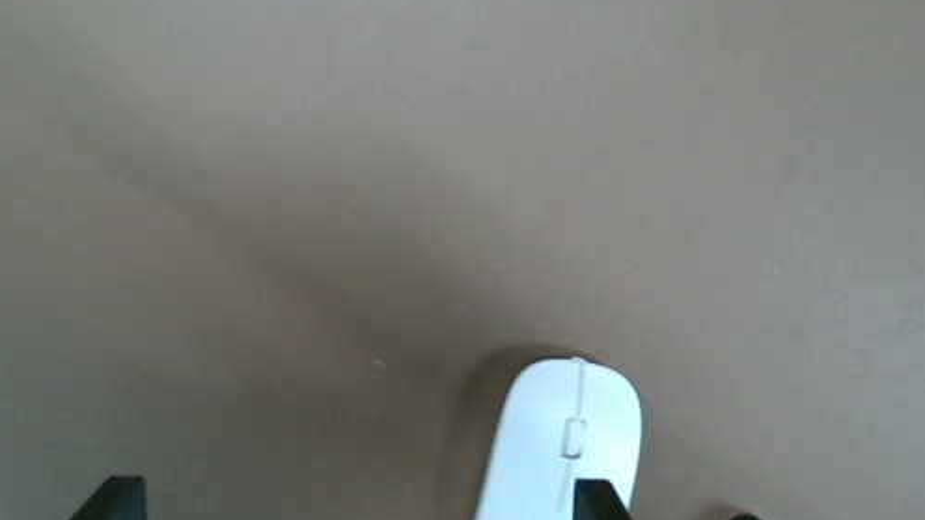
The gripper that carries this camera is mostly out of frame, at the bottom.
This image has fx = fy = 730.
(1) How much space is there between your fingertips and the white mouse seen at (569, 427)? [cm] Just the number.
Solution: 14.8
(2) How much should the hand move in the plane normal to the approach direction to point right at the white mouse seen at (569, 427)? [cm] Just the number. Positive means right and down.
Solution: [7.6, 3.1]
